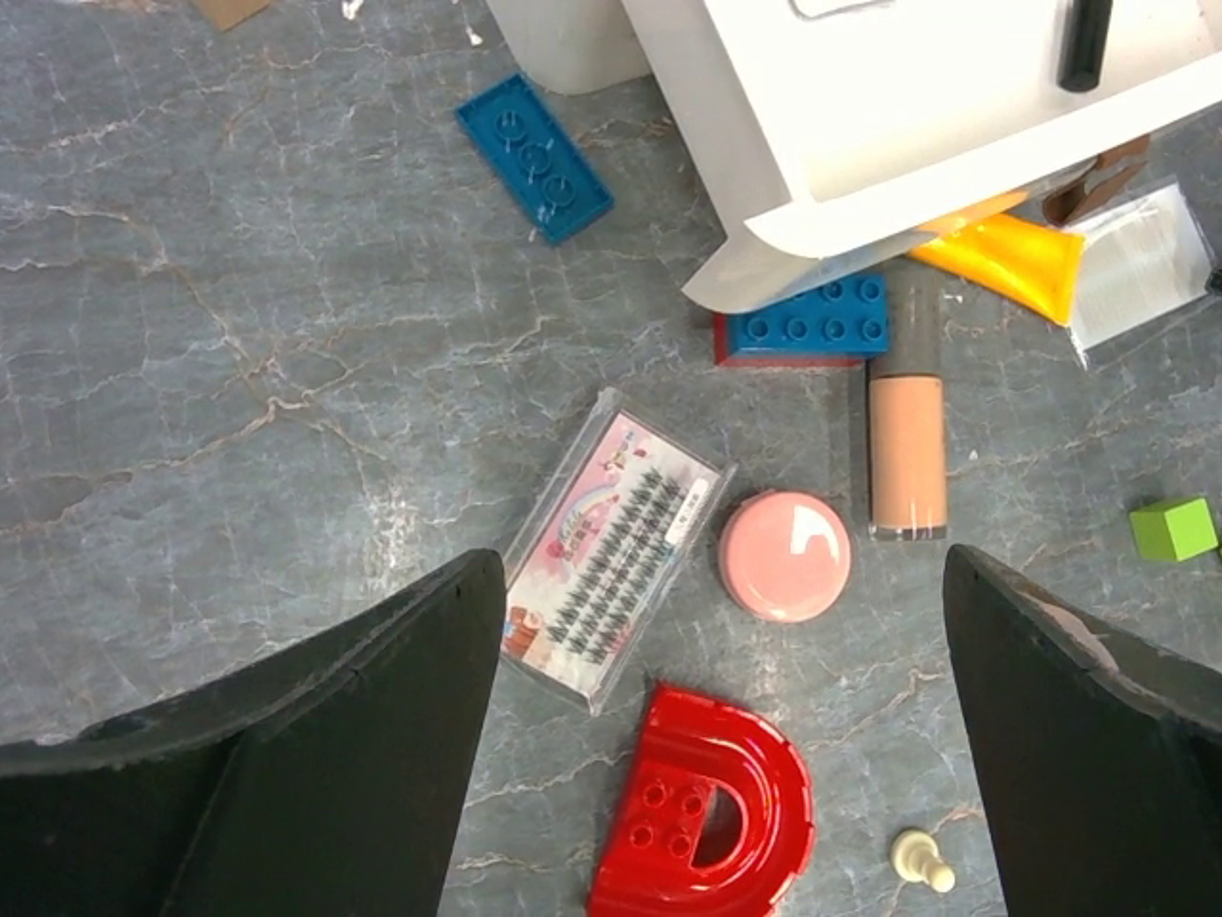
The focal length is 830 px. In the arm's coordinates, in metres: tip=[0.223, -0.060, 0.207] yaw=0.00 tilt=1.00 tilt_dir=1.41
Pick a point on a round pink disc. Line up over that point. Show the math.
Round pink disc: at (781, 545)
Spot straight below the gripper: (610, 551)
Offset right in the picture ≈ 0.069 m
Offset up in the picture ≈ 0.002 m
Picture right, in the arm's axes = (cos(yaw), sin(yaw)) = (cos(0.00), sin(0.00)) = (1.000, 0.000)
Picture up, in the arm's axes = (-sin(yaw), cos(yaw)) = (0.000, 1.000)
Move = offset right × picture right + offset up × picture up = 0.069 × (1.000, 0.000) + 0.002 × (0.000, 1.000) = (0.069, 0.002) m
Target = tip + move = (0.223, -0.060) + (0.069, 0.002) = (0.292, -0.058) m
Length of the move = √(0.069² + 0.002²) = 0.069 m
Already lined up (within 0.02 m)? 0.069 ≥ 0.02, so no
